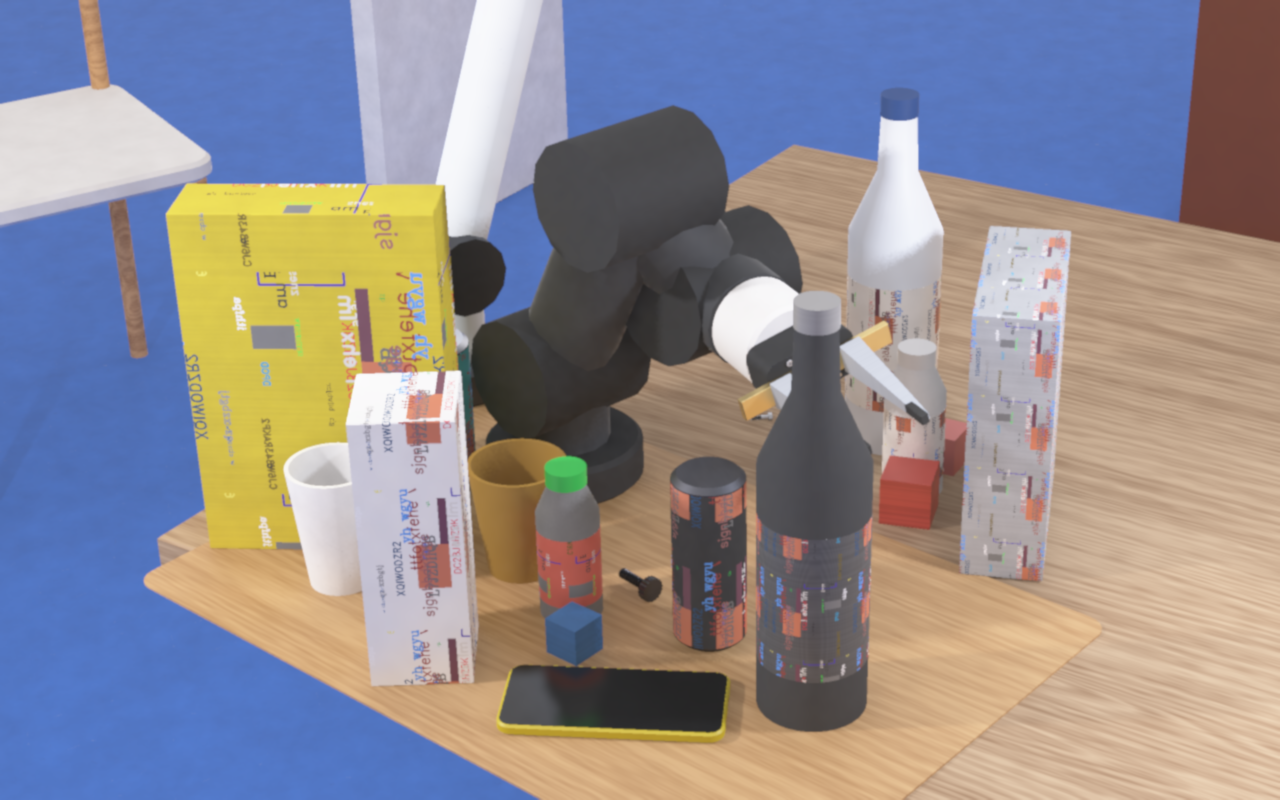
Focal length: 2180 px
[request] In this picture, how far from the camera is the cup at (510, 503)? Roughly is fine. Reply in plain English.
[reply] Roughly 1.6 m.
[request] In this picture, how far from the camera is the bolt at (644, 585)? Roughly is fine. Reply in plain English.
[reply] Roughly 1.6 m.
[request] In this picture, how far from the camera is the box at (1013, 402)? Roughly is fine. Reply in plain English.
[reply] Roughly 1.6 m.
[request] In this picture, how far from the camera is the spot at (969, 120)? Roughly is fine. Reply in plain English.
[reply] Roughly 4.5 m.
[request] In this picture, how far from the camera is the spot at (560, 441)? Roughly is fine. Reply in plain English.
[reply] Roughly 1.7 m.
[request] In this picture, how far from the camera is the bottle at (568, 539)? Roughly is fine. Reply in plain English.
[reply] Roughly 1.6 m.
